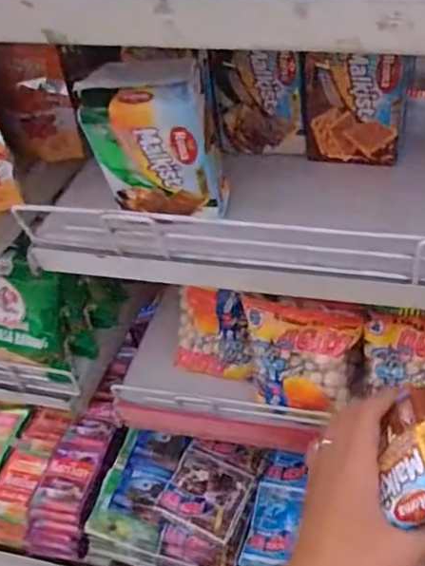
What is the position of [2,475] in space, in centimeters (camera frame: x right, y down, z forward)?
(-28.7, 26.6, 87.4)

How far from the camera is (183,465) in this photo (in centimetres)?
76.6

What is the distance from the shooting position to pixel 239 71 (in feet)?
1.529

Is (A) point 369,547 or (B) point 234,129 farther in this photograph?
(B) point 234,129

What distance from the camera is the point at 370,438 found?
14.76 inches

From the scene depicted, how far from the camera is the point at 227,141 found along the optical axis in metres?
0.518

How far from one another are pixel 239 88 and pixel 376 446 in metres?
0.301

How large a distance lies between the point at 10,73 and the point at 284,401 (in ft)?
1.241

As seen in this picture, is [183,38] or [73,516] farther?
[73,516]

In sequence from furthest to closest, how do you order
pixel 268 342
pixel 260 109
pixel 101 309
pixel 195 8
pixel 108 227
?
pixel 101 309 > pixel 268 342 > pixel 260 109 > pixel 108 227 > pixel 195 8

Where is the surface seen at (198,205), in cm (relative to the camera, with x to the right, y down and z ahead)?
(-1.0, -6.0, 45.1)

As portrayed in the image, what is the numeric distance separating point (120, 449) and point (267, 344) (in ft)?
1.214

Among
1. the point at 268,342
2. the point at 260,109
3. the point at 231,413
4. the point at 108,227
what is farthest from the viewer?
the point at 231,413

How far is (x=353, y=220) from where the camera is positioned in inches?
18.06

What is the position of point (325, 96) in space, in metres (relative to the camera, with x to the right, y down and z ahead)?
(0.091, -0.151, 0.452)

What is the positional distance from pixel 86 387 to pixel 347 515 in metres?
0.410

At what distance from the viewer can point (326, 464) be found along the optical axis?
1.306 ft

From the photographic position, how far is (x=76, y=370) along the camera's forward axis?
0.697 meters

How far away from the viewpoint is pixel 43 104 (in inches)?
20.60

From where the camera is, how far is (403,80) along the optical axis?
0.428 meters

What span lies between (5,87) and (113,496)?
0.513 metres

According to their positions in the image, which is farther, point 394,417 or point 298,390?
point 298,390
